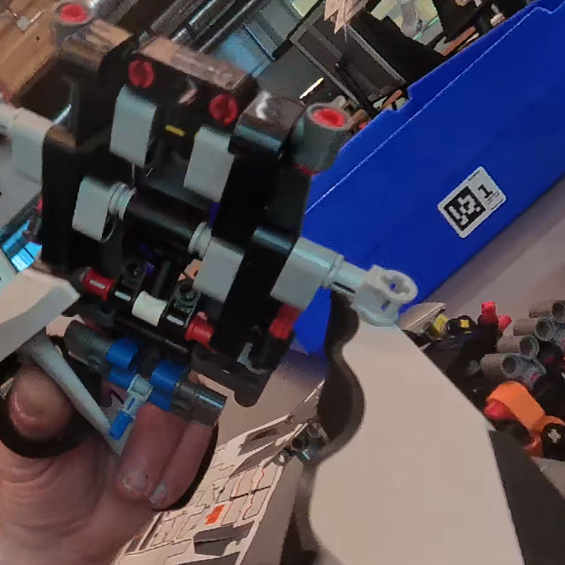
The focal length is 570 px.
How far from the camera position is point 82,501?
231 mm

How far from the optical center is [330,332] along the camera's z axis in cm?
13.0

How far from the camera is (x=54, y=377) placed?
6.78 inches

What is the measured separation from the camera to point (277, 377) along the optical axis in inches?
19.66

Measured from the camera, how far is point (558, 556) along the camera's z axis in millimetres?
77

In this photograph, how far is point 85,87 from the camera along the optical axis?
10.5 centimetres

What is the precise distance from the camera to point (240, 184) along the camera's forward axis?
0.111 m

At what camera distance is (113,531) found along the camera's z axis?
0.248 meters

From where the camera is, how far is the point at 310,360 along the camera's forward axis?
48.5 centimetres
